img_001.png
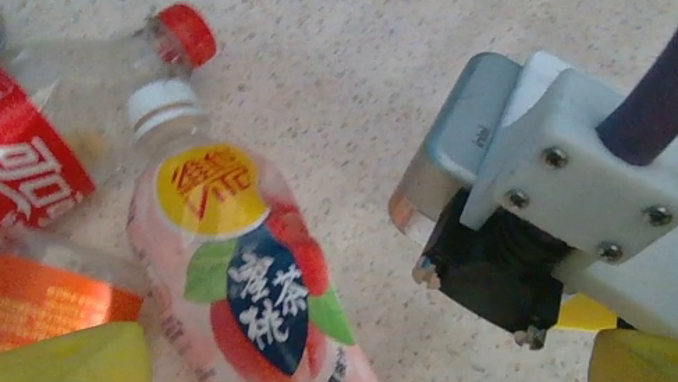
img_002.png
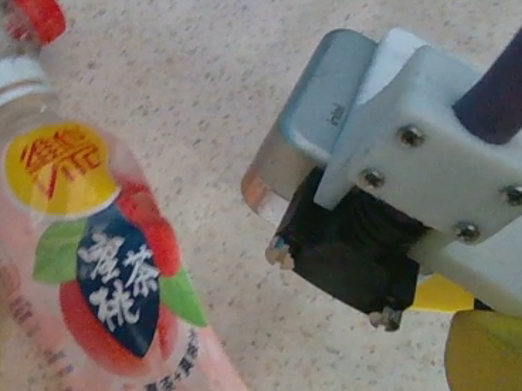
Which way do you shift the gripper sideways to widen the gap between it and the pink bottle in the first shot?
right
